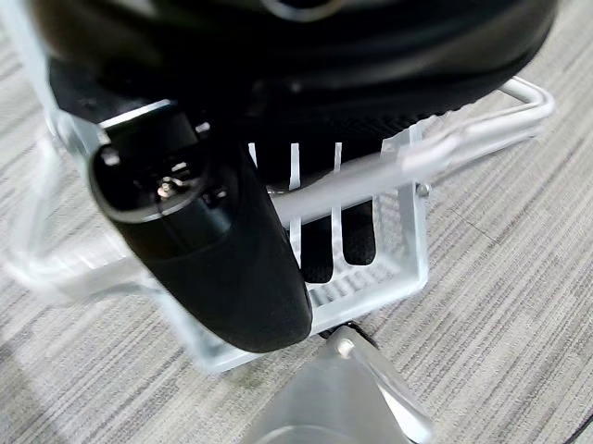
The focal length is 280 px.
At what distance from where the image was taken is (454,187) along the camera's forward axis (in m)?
0.69

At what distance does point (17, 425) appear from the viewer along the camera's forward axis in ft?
1.84

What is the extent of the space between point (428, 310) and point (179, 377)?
21.20 inches

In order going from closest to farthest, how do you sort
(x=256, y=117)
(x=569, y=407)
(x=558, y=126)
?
(x=256, y=117)
(x=569, y=407)
(x=558, y=126)

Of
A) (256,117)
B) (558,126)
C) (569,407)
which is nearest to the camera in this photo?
(256,117)

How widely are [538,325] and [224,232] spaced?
2.479 feet

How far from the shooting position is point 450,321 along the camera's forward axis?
589mm

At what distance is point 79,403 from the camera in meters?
0.57

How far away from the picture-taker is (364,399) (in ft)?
0.73

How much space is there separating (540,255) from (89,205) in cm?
107.8

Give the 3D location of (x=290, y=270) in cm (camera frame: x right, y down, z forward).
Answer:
(-0.2, 1.2, 8.3)

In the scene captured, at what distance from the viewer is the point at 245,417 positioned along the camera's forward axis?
53.8cm

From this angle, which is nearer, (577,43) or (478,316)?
(478,316)

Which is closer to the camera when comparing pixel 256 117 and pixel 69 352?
pixel 256 117

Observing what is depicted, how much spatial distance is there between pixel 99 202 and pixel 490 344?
71.7 centimetres

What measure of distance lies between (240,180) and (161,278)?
0.03 meters

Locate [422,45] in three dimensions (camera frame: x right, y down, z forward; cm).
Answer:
(2.3, -3.4, 5.2)

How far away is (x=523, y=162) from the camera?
2.279 feet

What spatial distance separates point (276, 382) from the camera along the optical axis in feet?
1.82

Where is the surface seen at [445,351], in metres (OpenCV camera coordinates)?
(0.304, 0.248, 0.571)

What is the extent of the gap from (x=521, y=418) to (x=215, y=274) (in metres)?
0.73

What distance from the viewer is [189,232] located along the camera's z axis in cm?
5.9
